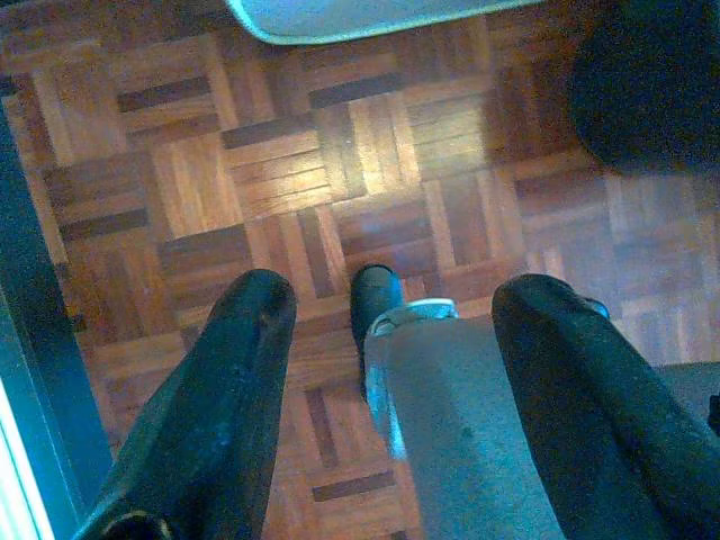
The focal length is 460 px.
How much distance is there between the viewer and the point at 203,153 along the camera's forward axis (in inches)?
24.15

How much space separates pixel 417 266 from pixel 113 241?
1.375ft

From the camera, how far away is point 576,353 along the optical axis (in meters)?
0.070

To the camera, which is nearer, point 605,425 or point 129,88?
point 605,425

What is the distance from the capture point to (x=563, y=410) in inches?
2.87

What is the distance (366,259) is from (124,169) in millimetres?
347

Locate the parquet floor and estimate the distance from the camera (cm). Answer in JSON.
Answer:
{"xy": [282, 169], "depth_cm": 61.8}

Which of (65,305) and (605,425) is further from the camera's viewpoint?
(65,305)

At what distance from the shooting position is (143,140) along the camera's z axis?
0.610 m

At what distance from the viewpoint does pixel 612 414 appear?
6.1 centimetres

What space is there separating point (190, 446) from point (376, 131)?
597mm

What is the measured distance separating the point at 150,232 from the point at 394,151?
1.146 ft

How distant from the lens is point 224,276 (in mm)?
634

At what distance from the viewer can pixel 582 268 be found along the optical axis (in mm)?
650

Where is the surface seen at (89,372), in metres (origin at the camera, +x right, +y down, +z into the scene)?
(-0.383, 0.145, 0.644)

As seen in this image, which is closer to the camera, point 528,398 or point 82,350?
point 528,398

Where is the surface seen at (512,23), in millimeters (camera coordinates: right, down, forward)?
(196, -322, 595)

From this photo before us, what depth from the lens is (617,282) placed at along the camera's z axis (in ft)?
2.138
